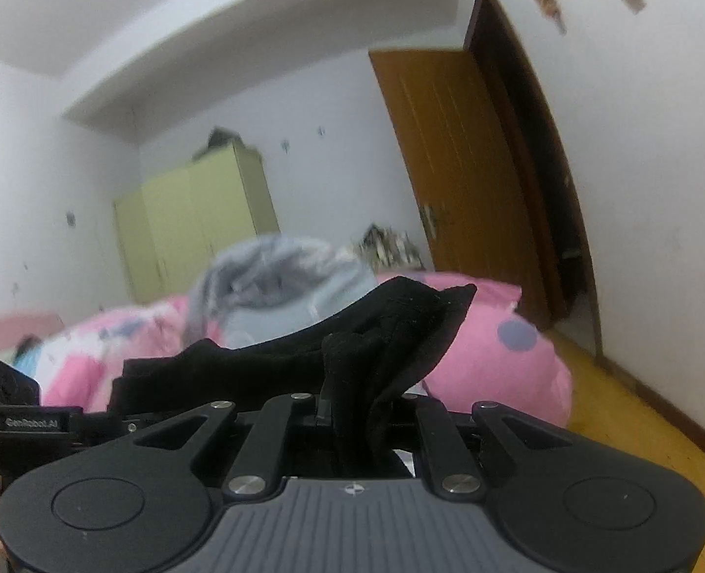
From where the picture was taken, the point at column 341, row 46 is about 2.13 metres away.
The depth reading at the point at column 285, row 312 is 0.55 metres.
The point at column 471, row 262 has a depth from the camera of 2.03 metres.
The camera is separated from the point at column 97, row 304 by 1.85 metres.
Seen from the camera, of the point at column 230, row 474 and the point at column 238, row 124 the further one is the point at column 238, row 124.
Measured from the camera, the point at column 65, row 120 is 1.72 metres away.
